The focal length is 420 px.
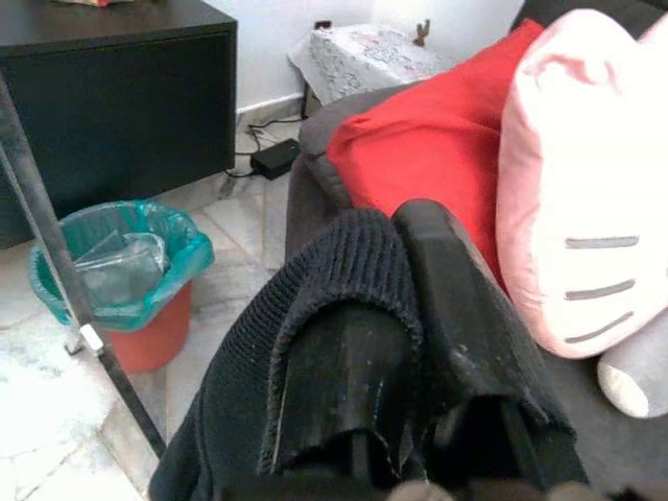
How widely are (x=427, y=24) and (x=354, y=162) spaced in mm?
1198

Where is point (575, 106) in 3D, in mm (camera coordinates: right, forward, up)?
(203, 361, 115)

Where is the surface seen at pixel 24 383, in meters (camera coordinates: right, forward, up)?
(-0.559, 0.764, -0.254)

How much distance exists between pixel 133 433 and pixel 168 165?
1.620ft

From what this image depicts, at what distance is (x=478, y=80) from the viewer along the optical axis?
1.724 feet

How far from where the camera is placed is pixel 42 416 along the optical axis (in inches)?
28.79

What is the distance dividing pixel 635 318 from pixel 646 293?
0.028 metres

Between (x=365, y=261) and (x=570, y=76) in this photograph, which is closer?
(x=365, y=261)

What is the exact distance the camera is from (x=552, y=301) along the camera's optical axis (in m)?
0.394

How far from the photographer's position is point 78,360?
0.809 metres

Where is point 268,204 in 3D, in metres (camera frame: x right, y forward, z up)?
(-0.190, 1.211, 0.109)

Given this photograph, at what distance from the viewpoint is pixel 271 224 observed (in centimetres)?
115.6

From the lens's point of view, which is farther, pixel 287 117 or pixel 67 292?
pixel 287 117

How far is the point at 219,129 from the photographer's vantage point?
0.874 meters

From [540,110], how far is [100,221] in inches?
28.22

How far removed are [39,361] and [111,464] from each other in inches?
9.94

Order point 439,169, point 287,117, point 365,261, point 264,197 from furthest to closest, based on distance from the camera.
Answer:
1. point 287,117
2. point 264,197
3. point 439,169
4. point 365,261

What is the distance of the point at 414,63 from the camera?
1.285m

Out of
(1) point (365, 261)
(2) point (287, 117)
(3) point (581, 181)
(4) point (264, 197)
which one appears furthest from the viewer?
(2) point (287, 117)

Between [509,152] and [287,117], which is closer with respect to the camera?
[509,152]

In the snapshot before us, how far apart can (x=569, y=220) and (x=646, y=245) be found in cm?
8.0

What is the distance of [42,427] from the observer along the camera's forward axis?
2.363 feet

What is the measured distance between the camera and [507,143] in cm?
41.9
